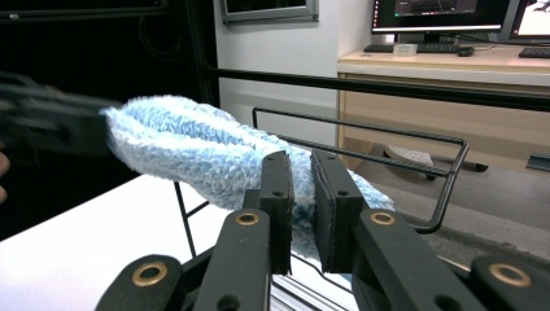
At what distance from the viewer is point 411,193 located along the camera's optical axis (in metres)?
1.580

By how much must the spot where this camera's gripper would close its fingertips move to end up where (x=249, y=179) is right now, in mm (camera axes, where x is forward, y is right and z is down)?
(0, -19, 3)

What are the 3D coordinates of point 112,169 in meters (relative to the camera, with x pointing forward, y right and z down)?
(1.534, -0.887, 0.076)

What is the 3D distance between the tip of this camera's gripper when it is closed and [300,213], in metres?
0.023

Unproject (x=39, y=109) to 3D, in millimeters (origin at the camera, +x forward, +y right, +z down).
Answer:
(143, -120, -23)

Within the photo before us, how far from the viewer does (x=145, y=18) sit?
1419mm

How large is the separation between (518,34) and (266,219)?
65.85 inches

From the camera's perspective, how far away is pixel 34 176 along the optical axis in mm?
1254

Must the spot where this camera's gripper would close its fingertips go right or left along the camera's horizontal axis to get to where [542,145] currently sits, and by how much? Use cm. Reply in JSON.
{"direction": "right", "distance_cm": 101.0}

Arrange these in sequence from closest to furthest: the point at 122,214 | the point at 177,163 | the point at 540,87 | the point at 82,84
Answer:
the point at 177,163 < the point at 122,214 < the point at 540,87 < the point at 82,84

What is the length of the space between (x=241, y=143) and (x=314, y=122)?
150.4 centimetres

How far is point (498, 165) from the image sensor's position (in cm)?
117.7

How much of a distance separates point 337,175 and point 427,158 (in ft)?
6.106

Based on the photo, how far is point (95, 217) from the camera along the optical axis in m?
0.578

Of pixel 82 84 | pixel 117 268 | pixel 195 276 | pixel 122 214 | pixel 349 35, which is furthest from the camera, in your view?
pixel 349 35

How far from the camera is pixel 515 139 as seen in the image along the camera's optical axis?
1.105 meters

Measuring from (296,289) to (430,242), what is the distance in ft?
3.618

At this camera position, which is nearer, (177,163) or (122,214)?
(177,163)

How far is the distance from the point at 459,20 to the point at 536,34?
30.5cm

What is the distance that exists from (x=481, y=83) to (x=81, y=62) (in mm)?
1668

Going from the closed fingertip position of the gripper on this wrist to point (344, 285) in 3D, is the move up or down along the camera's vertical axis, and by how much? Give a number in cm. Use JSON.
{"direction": "down", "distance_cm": 17.6}

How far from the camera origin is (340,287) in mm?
382

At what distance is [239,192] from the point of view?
0.117 meters

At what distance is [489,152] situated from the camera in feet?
3.867

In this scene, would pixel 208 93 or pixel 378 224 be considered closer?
pixel 378 224

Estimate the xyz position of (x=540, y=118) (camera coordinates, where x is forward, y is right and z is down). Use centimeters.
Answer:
(103.5, 98.2, -13.6)

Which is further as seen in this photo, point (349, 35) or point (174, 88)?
point (174, 88)
